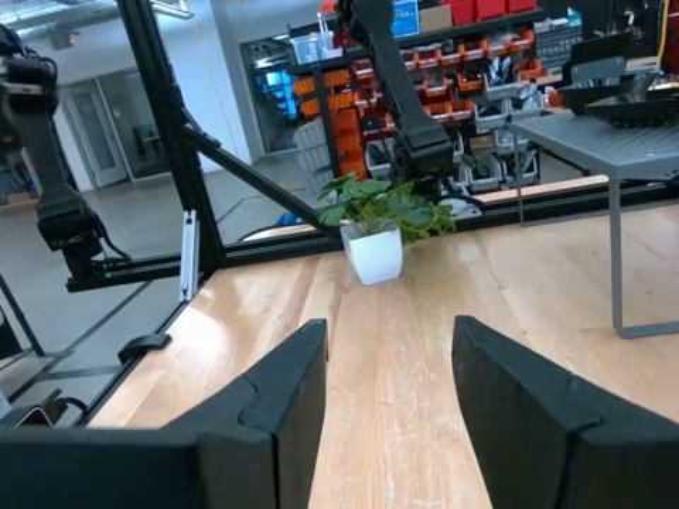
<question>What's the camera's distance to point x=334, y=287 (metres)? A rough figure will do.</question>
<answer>Approx. 0.59 metres</answer>
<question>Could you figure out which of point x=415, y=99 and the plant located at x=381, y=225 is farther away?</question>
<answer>Point x=415, y=99</answer>
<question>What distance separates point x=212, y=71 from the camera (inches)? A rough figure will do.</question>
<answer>Approx. 174 inches</answer>
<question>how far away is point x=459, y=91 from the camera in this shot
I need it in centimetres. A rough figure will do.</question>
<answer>Approx. 206 centimetres</answer>
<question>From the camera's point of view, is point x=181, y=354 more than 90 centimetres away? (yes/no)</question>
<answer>No</answer>
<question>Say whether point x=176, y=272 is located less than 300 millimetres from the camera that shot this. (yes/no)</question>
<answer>No</answer>
